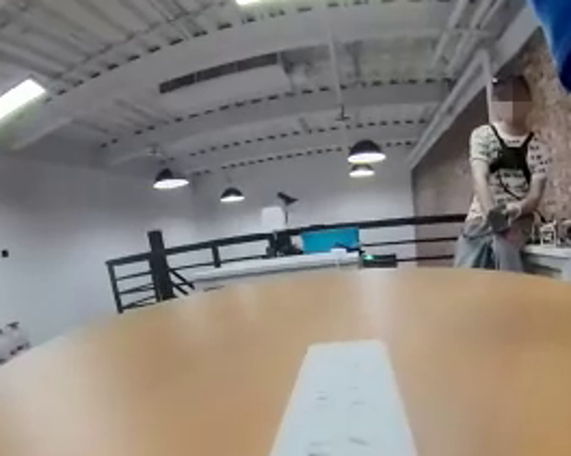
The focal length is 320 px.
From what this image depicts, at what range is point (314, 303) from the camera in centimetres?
52.5

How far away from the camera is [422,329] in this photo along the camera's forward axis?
0.318 metres

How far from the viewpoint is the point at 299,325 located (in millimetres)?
402

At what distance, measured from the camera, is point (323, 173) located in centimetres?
557.2

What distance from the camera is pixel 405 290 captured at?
1.782 feet

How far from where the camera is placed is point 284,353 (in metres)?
0.308

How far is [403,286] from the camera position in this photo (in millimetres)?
585

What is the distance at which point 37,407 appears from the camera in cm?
25.1

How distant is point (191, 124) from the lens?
4.487 meters
